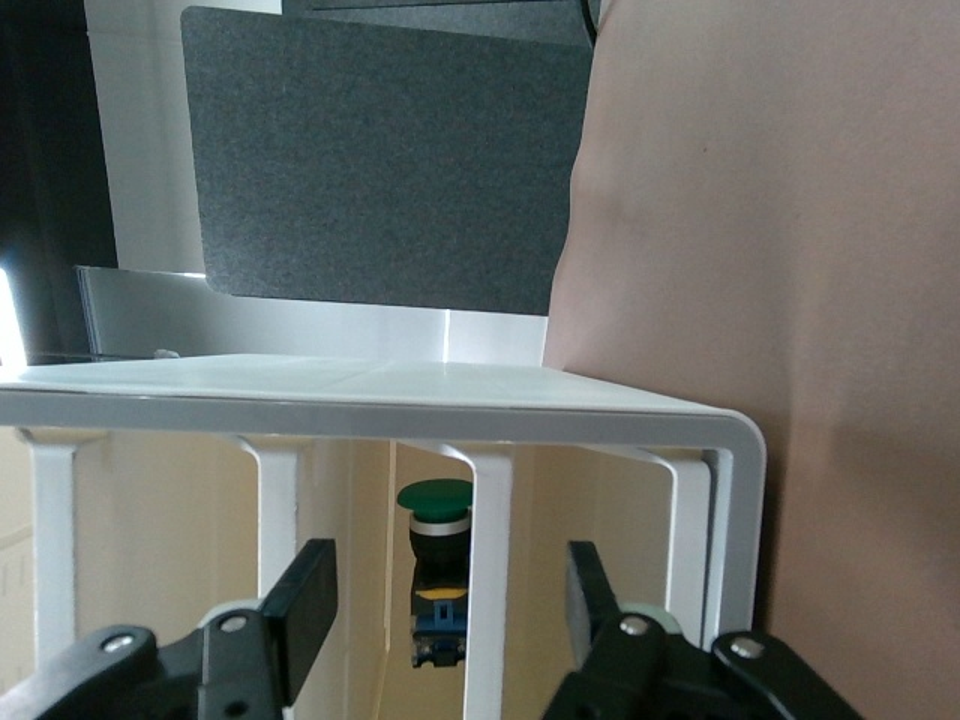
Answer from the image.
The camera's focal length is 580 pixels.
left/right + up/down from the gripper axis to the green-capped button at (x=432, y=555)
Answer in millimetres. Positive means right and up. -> -13, -29
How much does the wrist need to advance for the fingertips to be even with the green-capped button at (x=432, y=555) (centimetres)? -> 8.9
